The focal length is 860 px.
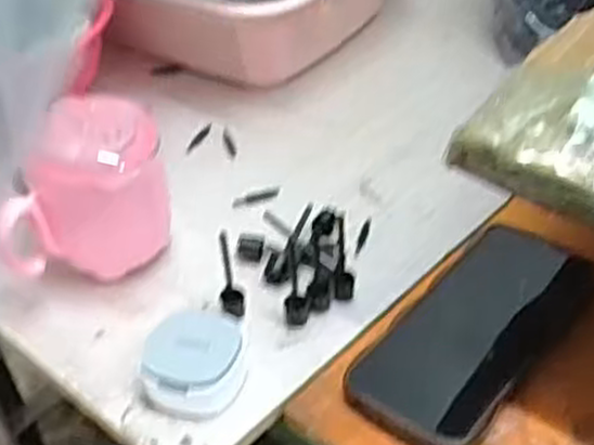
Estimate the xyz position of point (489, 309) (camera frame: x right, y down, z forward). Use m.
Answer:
(0.122, 0.055, 0.538)

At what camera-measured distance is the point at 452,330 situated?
0.541 meters

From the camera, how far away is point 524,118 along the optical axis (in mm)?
398

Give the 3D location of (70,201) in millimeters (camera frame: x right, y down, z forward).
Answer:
(-126, -11, 490)

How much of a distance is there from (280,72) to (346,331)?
0.875 feet

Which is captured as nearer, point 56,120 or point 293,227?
point 56,120

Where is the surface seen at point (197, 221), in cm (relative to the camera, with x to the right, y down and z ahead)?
(-6.7, -0.1, 58.4)

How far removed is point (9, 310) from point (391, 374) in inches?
9.38

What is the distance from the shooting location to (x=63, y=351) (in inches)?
19.98

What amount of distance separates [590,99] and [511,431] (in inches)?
6.90

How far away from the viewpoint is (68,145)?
0.492 meters

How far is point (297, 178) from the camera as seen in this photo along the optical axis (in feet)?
2.029

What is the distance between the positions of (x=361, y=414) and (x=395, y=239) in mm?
144

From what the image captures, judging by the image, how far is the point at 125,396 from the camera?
0.478 metres

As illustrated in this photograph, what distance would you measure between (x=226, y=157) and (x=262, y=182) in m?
0.042

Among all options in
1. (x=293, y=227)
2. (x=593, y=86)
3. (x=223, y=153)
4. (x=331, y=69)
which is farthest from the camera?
(x=331, y=69)

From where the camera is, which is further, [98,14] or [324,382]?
[98,14]

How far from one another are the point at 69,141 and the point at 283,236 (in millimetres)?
146

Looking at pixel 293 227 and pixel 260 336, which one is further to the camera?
pixel 293 227

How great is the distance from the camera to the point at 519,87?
1.374 ft

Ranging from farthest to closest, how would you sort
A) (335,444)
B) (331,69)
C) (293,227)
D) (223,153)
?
(331,69) → (223,153) → (293,227) → (335,444)

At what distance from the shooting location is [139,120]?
51.5cm

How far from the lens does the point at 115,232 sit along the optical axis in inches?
20.34
